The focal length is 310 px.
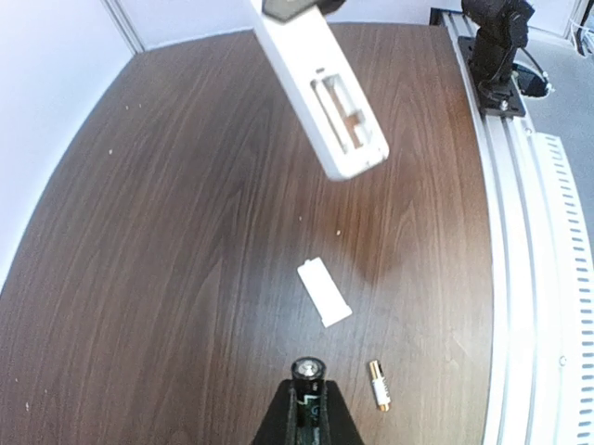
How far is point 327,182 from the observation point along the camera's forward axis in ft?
1.089

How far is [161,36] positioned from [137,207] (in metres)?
0.545

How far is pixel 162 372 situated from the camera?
26.8 cm

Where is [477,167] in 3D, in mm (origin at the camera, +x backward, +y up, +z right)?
(-310, 73, 194)

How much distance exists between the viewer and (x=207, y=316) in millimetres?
287

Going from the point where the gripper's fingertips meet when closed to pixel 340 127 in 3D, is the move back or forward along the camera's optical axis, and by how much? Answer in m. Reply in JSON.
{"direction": "forward", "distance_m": 0.071}

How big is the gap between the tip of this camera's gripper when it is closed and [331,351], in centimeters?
17.1

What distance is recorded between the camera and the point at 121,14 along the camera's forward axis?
1.785 feet

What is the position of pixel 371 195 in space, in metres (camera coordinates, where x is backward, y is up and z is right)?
(-0.316, 0.038, 0.069)

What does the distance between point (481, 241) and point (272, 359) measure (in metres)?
0.227

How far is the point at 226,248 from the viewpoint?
1.040 feet

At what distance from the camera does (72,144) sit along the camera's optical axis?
0.488 meters

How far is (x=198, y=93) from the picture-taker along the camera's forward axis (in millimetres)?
456

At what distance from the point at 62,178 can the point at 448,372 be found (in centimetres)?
63.9

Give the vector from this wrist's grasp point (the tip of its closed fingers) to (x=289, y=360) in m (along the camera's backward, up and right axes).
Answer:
(-0.164, -0.059, -0.015)

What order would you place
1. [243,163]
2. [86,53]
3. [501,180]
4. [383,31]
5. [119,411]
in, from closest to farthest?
[119,411] → [501,180] → [243,163] → [383,31] → [86,53]

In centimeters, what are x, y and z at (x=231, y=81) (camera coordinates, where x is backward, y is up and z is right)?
(-45.3, 24.3, -11.8)

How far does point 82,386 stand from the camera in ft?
0.889

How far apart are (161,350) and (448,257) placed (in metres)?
0.297

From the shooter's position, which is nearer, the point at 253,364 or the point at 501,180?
the point at 253,364

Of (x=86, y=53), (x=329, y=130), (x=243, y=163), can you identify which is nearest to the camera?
(x=329, y=130)

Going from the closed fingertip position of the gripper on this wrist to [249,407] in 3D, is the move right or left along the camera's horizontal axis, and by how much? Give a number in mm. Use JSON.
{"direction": "left", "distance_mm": 50}

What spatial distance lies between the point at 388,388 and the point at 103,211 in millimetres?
415

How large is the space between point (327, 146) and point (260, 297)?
6.93 inches

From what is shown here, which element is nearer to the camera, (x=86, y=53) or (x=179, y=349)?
(x=179, y=349)

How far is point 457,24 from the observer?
1.475 feet

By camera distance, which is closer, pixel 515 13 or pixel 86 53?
pixel 515 13
